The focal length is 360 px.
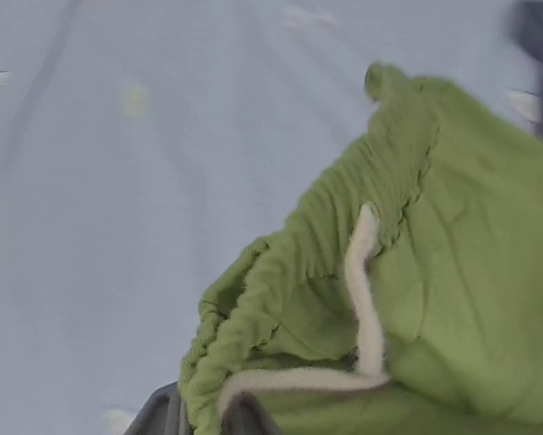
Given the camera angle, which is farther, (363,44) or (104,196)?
(363,44)

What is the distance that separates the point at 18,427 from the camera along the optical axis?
0.215m

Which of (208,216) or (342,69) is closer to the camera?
(208,216)

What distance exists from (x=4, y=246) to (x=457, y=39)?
486 millimetres

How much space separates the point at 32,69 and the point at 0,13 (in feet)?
0.743

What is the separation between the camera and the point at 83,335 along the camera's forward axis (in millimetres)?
242

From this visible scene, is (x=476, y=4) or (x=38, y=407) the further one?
(x=476, y=4)

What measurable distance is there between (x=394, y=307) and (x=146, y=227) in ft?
0.621

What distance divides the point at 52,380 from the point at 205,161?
0.218 m

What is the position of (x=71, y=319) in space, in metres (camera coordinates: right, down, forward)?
(-0.155, 0.083, 0.248)

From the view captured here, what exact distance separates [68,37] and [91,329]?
0.365 metres

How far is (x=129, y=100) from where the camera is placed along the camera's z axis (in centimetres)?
32.3

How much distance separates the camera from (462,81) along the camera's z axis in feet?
1.008

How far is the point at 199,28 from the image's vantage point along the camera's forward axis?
35.4 centimetres

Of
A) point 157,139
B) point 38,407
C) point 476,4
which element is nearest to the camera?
point 38,407

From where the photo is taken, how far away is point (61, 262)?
10.43 inches

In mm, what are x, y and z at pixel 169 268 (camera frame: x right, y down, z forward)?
(-76, 39, 260)

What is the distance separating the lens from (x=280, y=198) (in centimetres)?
27.5

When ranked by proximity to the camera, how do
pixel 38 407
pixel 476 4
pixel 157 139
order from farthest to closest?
pixel 476 4, pixel 157 139, pixel 38 407

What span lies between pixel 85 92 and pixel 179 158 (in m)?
0.149

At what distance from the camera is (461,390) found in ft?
0.596

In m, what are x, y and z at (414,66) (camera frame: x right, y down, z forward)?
(0.137, -0.137, 0.316)

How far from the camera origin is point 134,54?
348 mm
